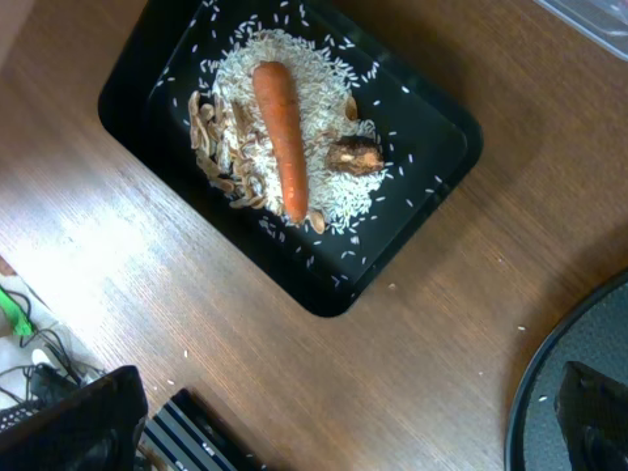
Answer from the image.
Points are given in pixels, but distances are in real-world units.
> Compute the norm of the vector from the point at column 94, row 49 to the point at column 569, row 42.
Roughly 402 millimeters
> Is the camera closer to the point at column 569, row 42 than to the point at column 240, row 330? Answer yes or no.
Yes
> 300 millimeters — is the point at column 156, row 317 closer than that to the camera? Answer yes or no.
No
